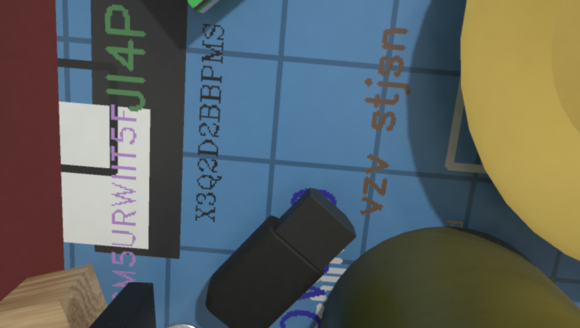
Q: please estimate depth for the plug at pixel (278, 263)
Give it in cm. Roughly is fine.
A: It's roughly 15 cm from the lens.
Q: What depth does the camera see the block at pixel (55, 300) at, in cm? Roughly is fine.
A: 15 cm.
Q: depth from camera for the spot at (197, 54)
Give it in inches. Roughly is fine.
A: It's 6 in away.
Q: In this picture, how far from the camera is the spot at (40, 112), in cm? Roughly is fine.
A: Its depth is about 16 cm.
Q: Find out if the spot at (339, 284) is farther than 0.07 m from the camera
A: Yes.
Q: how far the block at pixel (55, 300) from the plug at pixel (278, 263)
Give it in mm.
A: Around 69 mm.
